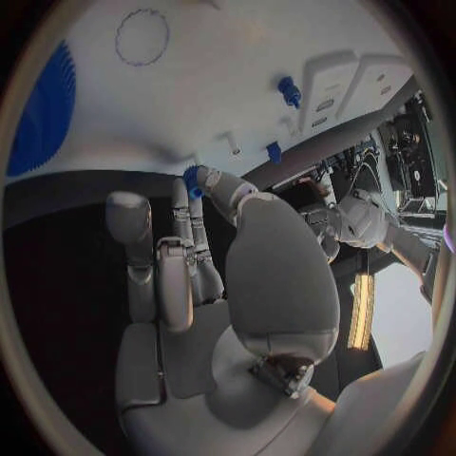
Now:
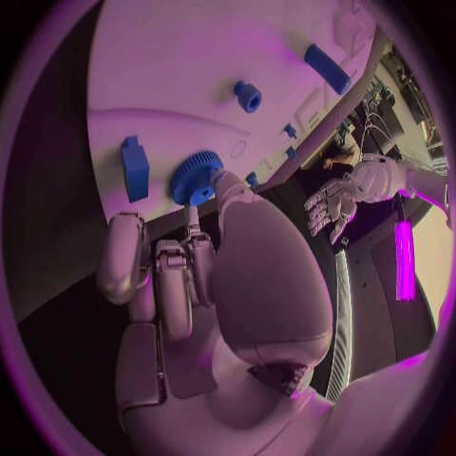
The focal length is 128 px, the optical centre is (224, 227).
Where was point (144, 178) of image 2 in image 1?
moved
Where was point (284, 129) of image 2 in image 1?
[280, 86]
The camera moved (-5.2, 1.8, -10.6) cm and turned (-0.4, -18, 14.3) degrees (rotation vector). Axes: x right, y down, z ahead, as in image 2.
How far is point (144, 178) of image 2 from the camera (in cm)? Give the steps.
In image 1: it moved, so can't triangulate
Depth ≈ 5.8 cm
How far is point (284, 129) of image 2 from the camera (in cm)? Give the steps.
In image 1: (280, 86)
Lens distortion: too large to triangulate
Depth ≈ 16.5 cm
